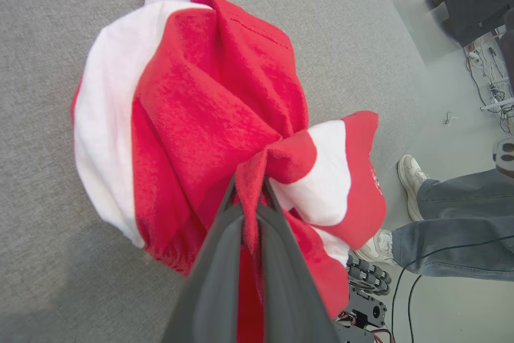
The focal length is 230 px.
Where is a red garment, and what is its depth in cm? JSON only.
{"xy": [173, 120], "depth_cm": 12.0}
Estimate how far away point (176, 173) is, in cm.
12.4
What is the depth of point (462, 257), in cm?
52.5
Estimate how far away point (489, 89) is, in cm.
173.5
